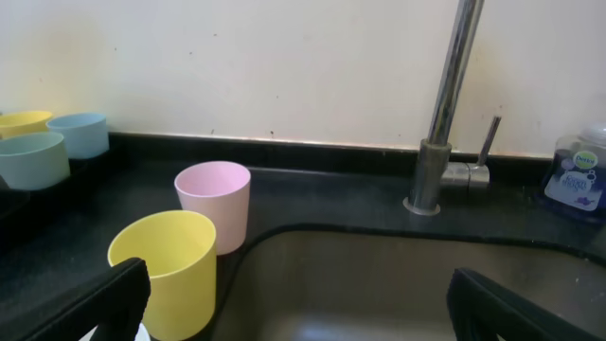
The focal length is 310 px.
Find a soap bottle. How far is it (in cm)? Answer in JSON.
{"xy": [573, 189], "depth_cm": 40.3}
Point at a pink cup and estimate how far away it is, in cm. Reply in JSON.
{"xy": [213, 183], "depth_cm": 34.0}
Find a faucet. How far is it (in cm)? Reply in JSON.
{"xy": [438, 171], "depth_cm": 37.9}
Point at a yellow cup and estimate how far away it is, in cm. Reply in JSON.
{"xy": [169, 238], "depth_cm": 26.0}
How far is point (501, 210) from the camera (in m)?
0.42
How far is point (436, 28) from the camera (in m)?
0.41
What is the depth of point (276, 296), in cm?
34.0
